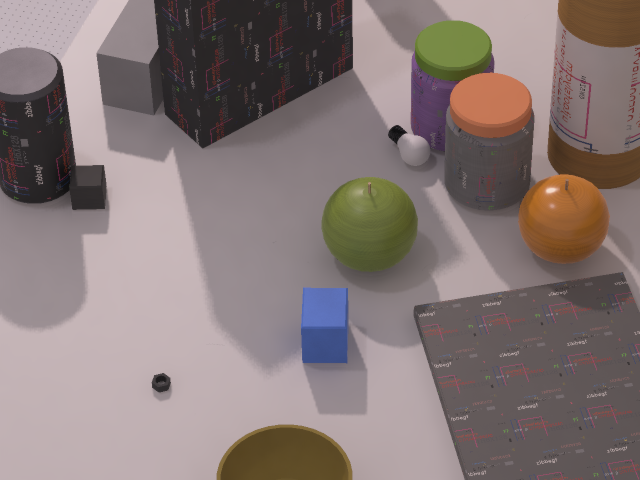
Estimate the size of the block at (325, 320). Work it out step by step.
Actual size ≈ 5.7 cm
Edge pixels: (325, 288), (325, 362)
Apparent size = 362 - 288 = 74 px
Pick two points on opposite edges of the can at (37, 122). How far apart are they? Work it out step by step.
Actual size ≈ 13.2 cm
Edge pixels: (37, 203), (38, 49)
Apparent size = √((38 - 37)² + (203 - 49)²) = 154 px
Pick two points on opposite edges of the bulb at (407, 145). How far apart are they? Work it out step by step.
Actual size ≈ 2.0 cm
Edge pixels: (400, 153), (417, 136)
Apparent size = √((417 - 400)² + (153 - 136)²) = 24 px
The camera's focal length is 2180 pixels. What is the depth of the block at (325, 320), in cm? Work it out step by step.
Depth = focal length · actual size / apparent size = 2180 · 5.7 / 74 = 167.9 cm
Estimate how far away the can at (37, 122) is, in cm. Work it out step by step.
Depth = focal length · actual size / apparent size = 2180 · 13.2 / 154 = 186.9 cm
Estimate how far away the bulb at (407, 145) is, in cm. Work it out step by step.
Depth = focal length · actual size / apparent size = 2180 · 2.0 / 24 = 181.7 cm
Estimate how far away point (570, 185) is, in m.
1.728
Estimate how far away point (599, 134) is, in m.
1.777
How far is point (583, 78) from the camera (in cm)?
174.2
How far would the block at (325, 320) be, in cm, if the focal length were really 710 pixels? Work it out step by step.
Depth = focal length · actual size / apparent size = 710 · 5.7 / 74 = 54.7 cm
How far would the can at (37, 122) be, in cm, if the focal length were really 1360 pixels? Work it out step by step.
Depth = focal length · actual size / apparent size = 1360 · 13.2 / 154 = 116.6 cm
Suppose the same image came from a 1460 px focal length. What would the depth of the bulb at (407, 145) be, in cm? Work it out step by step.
Depth = focal length · actual size / apparent size = 1460 · 2.0 / 24 = 121.7 cm
